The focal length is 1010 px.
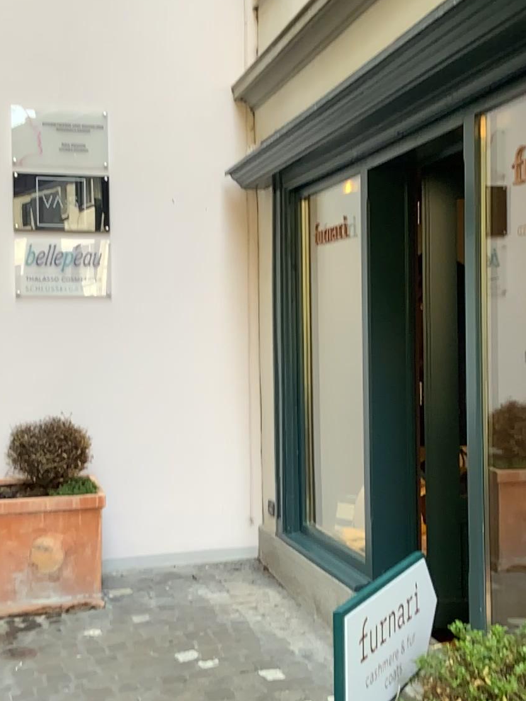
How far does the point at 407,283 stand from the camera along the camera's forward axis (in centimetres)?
423

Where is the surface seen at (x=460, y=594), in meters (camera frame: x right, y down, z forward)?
(0.83, 1.03, 4.23)

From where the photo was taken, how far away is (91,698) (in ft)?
12.5

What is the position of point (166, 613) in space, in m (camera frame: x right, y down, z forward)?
(-0.45, 1.24, 4.74)

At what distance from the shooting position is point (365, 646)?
1.77m

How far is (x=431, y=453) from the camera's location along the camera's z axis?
4.28 m

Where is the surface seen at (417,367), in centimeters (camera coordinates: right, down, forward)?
(66, 7, 431)

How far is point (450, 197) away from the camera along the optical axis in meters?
4.20

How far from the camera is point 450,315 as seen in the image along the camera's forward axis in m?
4.17

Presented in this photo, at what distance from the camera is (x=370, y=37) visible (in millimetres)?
3837

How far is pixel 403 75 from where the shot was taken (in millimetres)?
3183

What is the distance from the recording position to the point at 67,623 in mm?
4617
